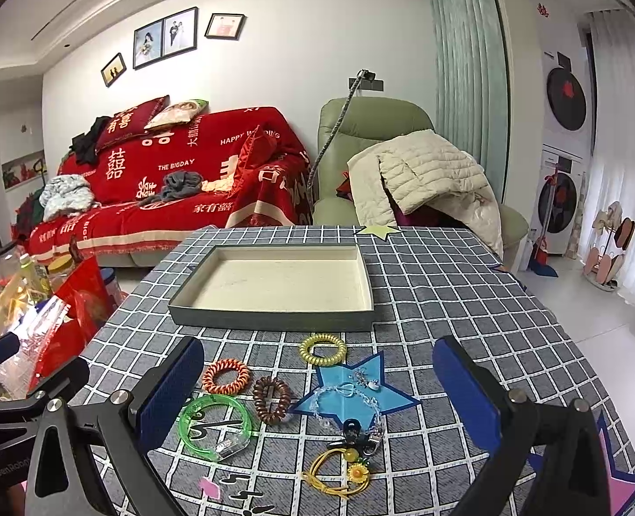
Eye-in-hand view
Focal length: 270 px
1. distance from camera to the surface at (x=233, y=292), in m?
About 0.437 m.
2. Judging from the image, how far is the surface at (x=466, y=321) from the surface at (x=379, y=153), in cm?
About 80.8 cm.
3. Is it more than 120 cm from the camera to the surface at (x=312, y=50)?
Yes.
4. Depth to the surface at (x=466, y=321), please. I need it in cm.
About 35.3 cm.
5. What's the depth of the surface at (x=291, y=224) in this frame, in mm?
About 1178 mm.
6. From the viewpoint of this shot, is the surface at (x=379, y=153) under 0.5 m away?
No.
